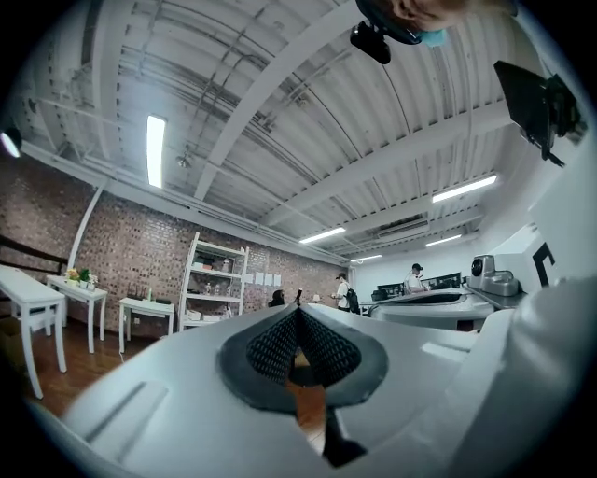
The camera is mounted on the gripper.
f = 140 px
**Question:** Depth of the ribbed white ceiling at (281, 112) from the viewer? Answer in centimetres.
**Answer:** 130.4

